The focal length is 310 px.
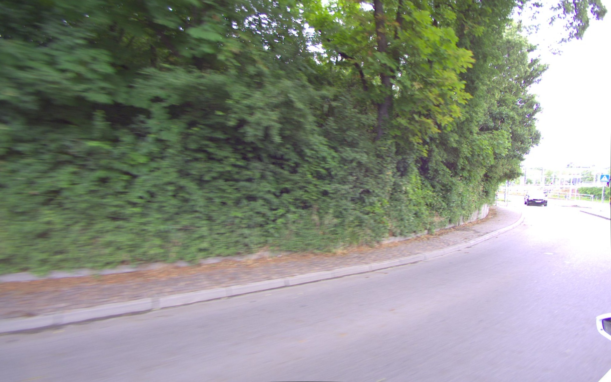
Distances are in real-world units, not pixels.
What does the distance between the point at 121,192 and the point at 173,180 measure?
2.73 ft

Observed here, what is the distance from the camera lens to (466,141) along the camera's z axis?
13.1 meters

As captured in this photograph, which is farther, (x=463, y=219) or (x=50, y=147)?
(x=463, y=219)

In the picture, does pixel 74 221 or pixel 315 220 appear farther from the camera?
pixel 315 220

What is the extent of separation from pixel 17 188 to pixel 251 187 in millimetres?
3518

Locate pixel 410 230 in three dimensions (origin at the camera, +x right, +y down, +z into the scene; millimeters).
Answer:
(3136, 1110, 9589)

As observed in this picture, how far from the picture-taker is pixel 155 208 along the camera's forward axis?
5383mm

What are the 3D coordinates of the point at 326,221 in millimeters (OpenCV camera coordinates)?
(419, 634, 7278)

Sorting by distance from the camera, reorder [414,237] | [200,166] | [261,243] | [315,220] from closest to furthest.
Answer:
[200,166], [261,243], [315,220], [414,237]

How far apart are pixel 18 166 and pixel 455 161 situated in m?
13.0

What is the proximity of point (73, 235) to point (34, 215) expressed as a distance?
0.55 m

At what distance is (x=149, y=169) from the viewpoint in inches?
219

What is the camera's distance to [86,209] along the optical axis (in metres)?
4.80

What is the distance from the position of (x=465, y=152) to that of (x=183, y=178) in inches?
415

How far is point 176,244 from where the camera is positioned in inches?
216

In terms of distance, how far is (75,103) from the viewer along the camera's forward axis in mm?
4977

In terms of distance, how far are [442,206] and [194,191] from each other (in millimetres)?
9793

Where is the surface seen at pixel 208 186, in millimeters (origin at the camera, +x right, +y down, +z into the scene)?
(-1914, -135, 6051)

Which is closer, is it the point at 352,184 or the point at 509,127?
the point at 352,184

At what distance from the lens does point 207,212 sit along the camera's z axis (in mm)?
6022

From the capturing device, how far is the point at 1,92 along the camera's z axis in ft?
12.8

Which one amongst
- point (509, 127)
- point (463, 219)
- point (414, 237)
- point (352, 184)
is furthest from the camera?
point (509, 127)

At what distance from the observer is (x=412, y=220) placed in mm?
9453
